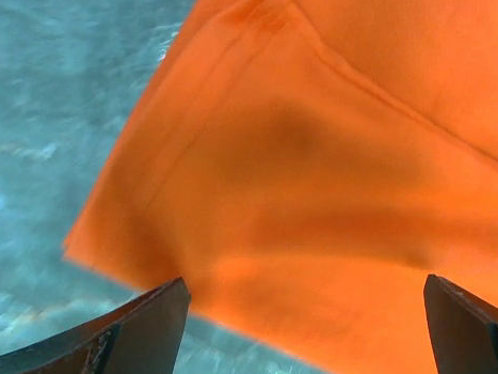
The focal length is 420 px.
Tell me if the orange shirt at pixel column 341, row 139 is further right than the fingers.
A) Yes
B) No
A
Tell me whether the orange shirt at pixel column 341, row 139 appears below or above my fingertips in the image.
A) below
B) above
B
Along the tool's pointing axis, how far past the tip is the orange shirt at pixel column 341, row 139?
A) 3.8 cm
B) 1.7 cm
A
